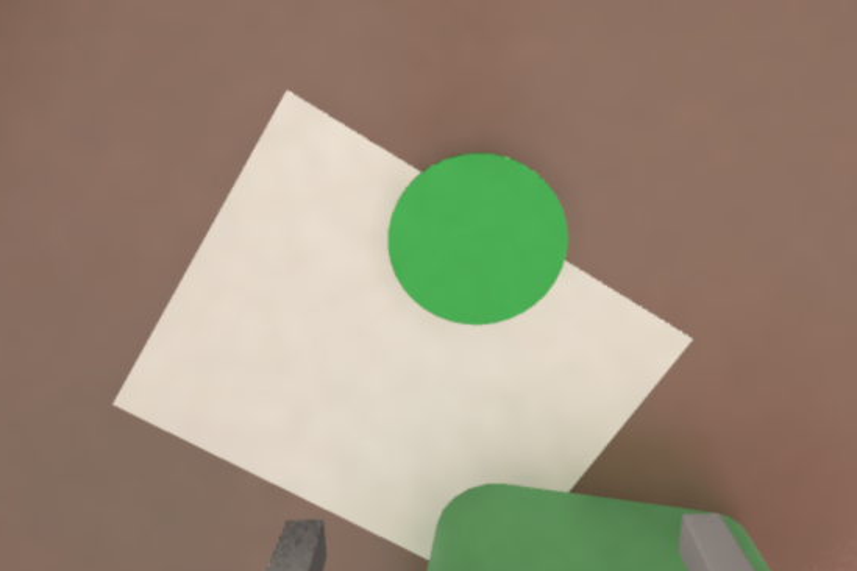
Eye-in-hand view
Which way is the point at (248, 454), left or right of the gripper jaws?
left
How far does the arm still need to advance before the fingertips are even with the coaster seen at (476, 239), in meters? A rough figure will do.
0.19
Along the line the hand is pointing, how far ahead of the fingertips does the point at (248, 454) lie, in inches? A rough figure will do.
8
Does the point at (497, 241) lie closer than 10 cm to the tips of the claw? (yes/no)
no
